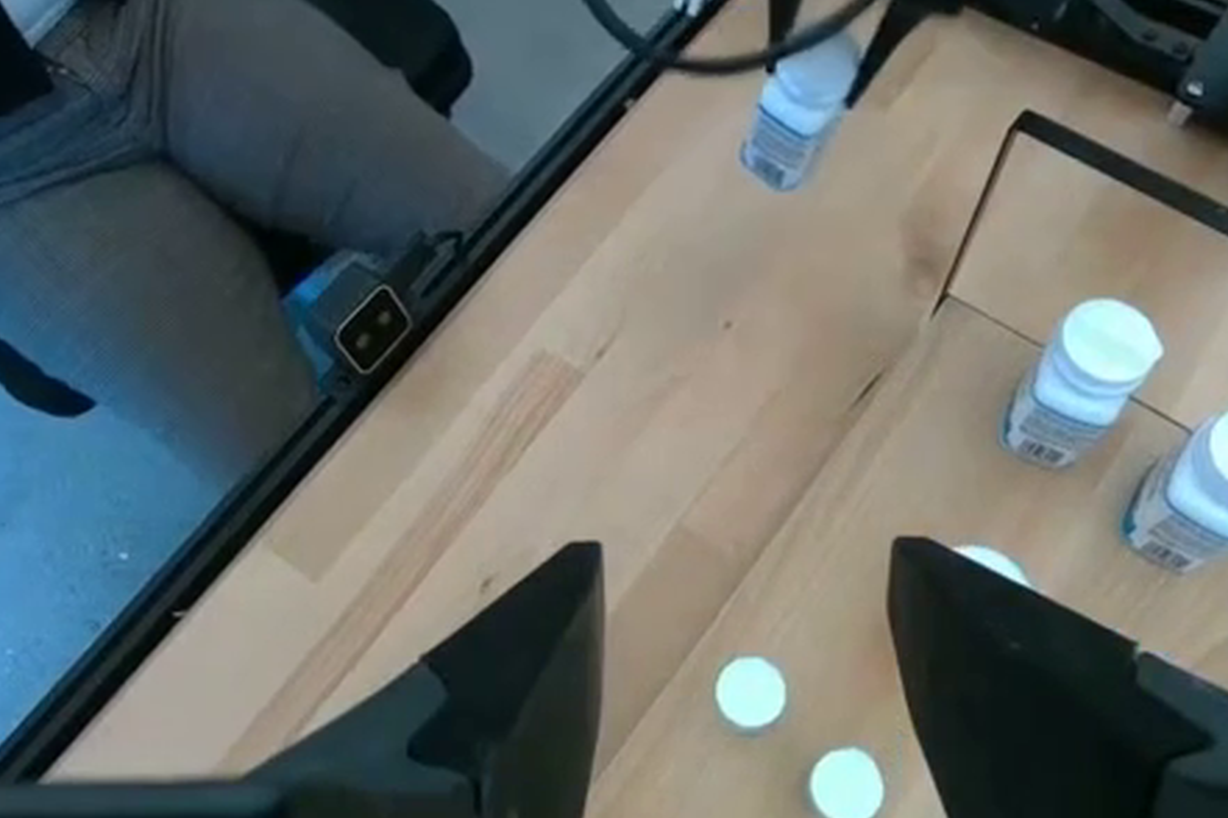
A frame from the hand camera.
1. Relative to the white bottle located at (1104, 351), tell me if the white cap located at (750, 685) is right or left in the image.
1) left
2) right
1
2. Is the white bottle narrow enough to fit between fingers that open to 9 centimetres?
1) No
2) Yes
2
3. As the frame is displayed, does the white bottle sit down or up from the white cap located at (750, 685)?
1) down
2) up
2
